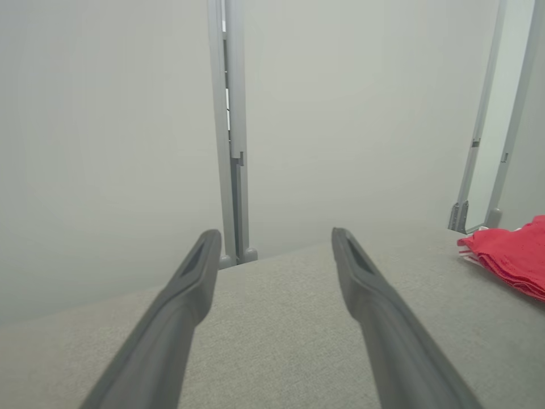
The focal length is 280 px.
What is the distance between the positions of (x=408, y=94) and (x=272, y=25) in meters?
0.479

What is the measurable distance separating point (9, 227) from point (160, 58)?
0.408 m

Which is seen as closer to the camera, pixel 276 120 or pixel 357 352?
pixel 357 352

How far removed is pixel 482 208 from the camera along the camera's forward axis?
1.110 m

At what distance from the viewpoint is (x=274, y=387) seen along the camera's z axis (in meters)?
0.217

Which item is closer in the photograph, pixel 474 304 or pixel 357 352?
pixel 357 352

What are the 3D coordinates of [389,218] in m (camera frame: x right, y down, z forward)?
(0.420, 0.052, 0.978)

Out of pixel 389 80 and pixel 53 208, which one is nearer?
pixel 53 208

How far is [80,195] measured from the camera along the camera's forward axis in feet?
1.734

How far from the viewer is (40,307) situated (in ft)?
1.770

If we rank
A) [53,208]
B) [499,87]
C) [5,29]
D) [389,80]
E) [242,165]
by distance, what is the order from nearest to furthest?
1. [5,29]
2. [53,208]
3. [242,165]
4. [389,80]
5. [499,87]

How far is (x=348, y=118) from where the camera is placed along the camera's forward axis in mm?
774

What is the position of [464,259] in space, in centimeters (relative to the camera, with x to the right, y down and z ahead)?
(30.3, 8.8, 42.0)

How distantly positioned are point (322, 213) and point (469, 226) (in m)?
0.785

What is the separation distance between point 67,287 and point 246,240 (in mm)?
400

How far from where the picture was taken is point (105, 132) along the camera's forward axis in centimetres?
52.4

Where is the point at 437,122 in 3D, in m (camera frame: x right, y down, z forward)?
(0.568, -0.284, 0.940)

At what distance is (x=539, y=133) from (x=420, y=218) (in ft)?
1.547

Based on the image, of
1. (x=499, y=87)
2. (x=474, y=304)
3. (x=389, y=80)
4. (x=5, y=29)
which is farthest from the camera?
(x=499, y=87)

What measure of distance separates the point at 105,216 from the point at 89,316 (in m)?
0.288

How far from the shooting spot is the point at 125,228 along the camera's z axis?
1.916 feet

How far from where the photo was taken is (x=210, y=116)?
24.03 inches

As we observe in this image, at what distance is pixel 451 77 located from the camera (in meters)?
0.905
